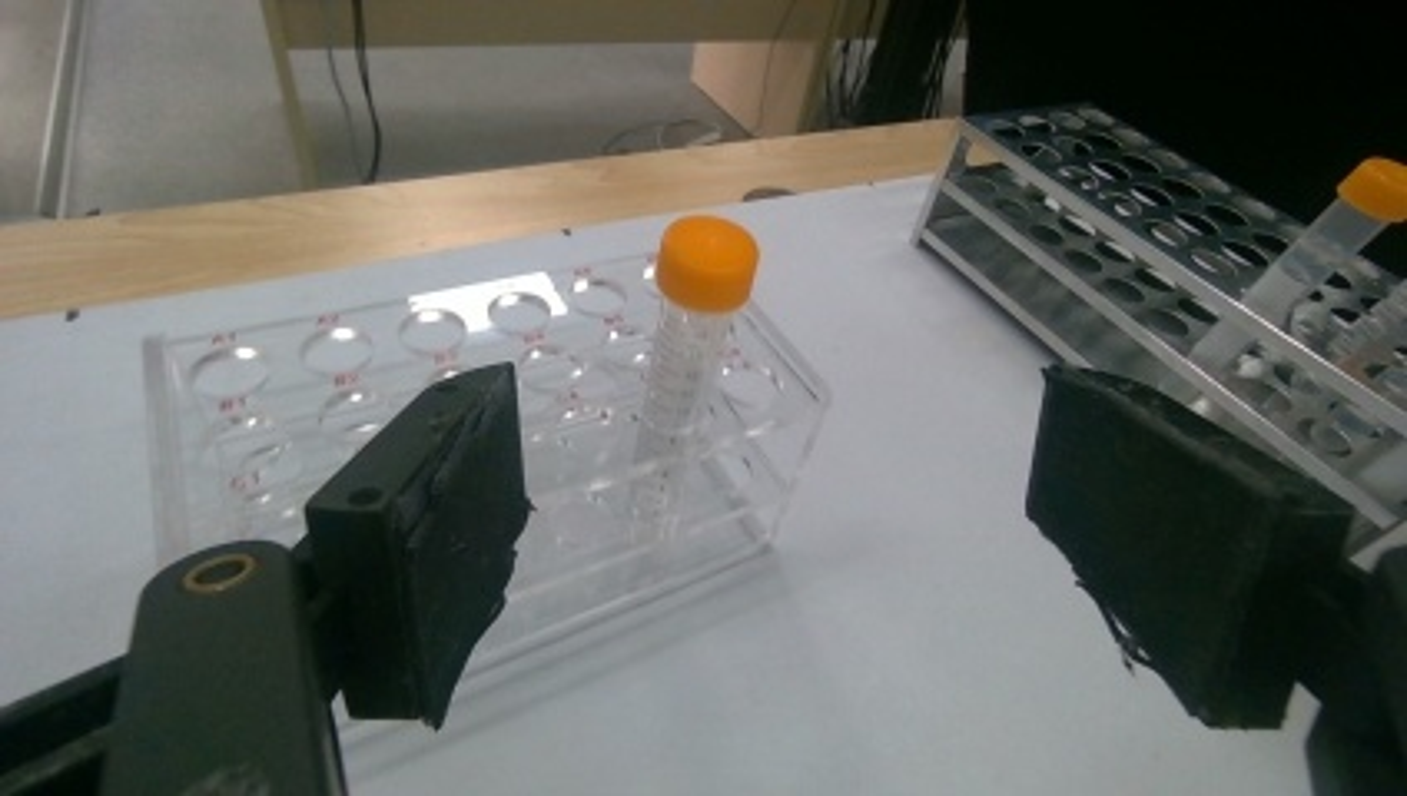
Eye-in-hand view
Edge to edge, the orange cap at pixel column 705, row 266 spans 2 centimetres.
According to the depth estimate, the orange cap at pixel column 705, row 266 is 15 centimetres from the camera.
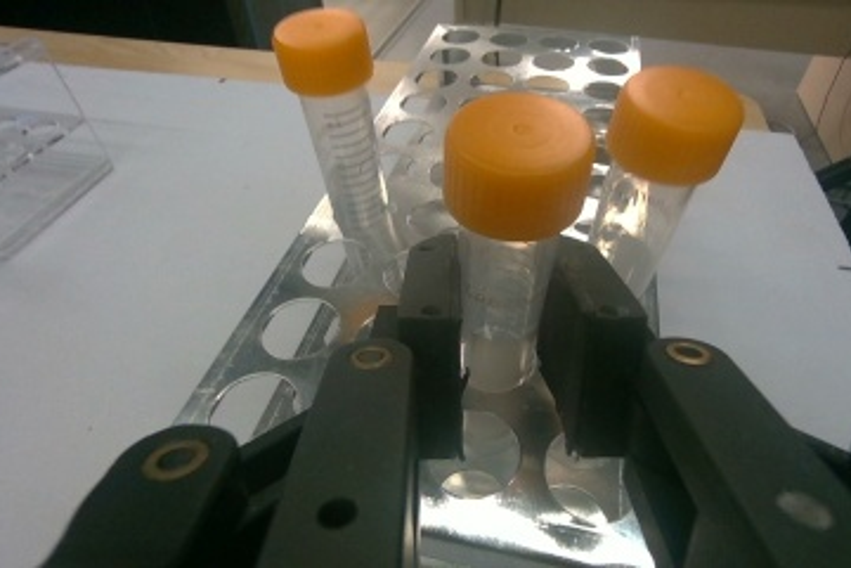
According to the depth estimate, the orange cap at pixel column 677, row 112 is 8 centimetres from the camera.
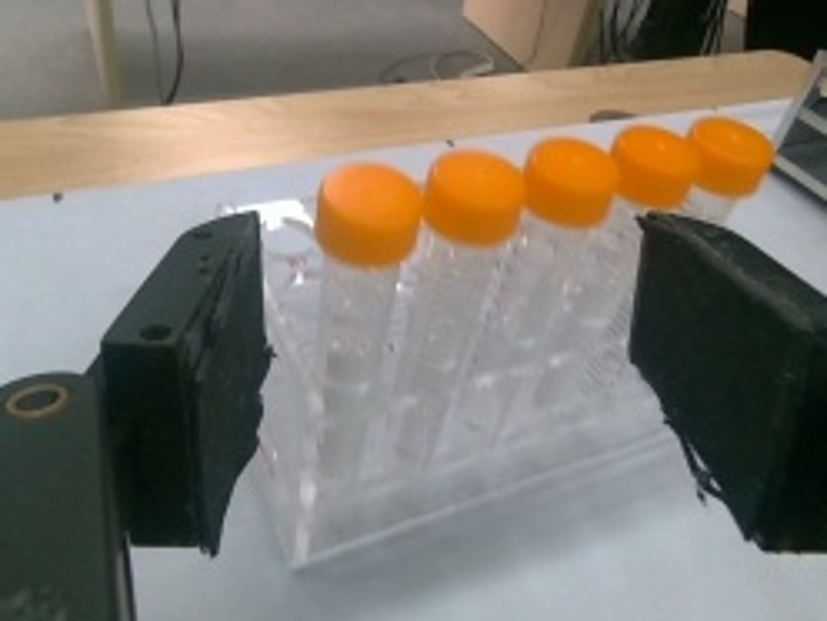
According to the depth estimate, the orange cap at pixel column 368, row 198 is 15 centimetres from the camera.
